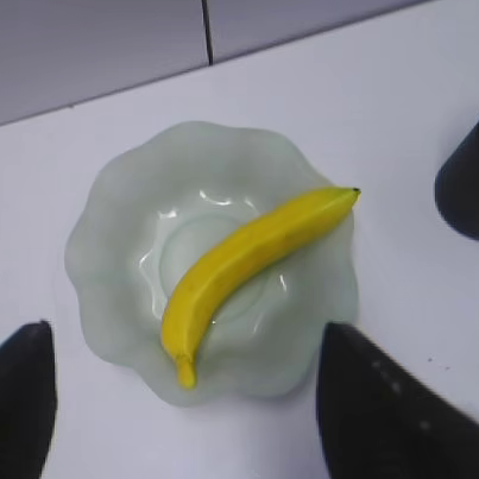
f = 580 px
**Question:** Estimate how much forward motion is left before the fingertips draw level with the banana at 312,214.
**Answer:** The remaining forward travel before the fingers are even with the banana at 312,214 is 0.303m.

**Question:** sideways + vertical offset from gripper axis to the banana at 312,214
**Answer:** In the gripper frame, pointing the fingers straight at the banana at 312,214 calls for a shift of 0.100m to the right and 0.085m down.

